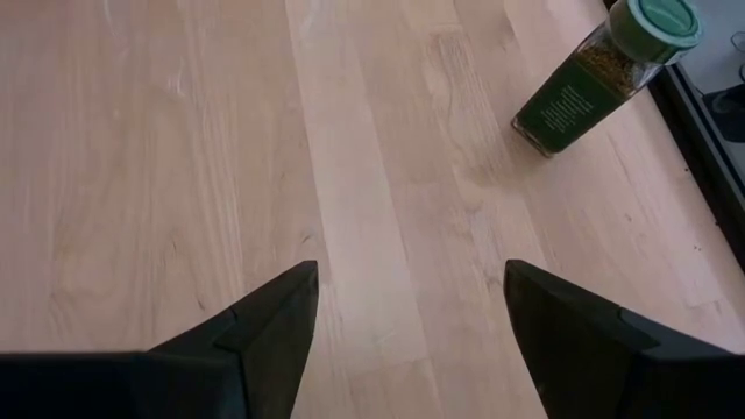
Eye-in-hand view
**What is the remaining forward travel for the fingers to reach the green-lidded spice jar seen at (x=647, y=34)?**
about 106 mm

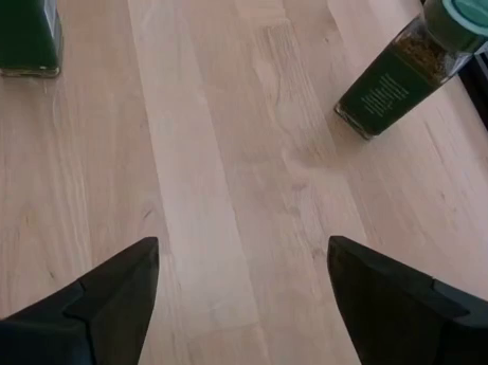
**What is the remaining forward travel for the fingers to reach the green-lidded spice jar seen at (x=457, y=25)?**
about 106 mm

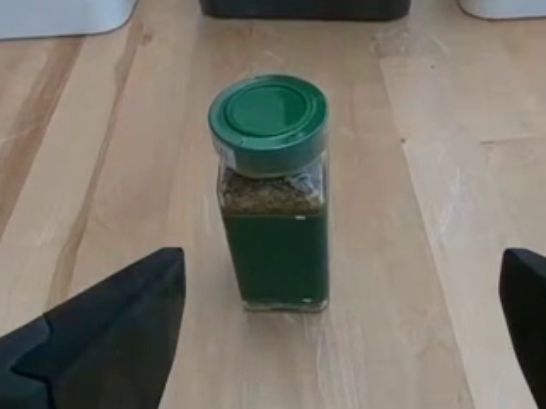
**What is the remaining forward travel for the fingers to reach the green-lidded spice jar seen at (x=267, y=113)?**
about 102 mm

